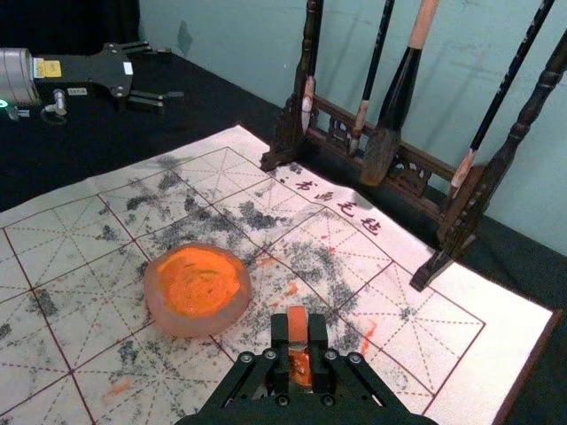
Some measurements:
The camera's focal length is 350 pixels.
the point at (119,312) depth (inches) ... 12.0
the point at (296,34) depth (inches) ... 21.9
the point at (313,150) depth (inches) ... 20.6
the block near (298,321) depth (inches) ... 6.1
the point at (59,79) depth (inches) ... 14.2
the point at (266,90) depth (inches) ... 25.8
